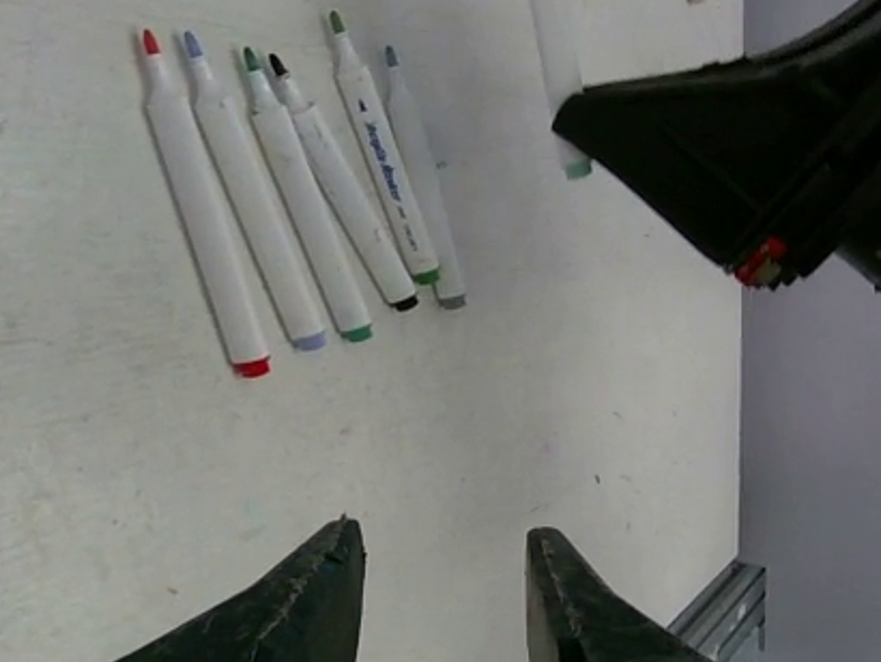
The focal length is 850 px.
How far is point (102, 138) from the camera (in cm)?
24.9
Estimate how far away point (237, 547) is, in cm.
30.7
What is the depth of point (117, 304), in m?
0.259
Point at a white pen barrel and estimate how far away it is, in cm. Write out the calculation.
Location: (261, 213)
Endpoints: (214, 99), (314, 343)
Size in the image = sqrt((314 - 214)^2 + (343 - 99)^2) = 264 px
Real size: about 8.9 cm
Distance = focal length * real size / size in the image = 850 * 8.9 / 264 = 28.7 cm
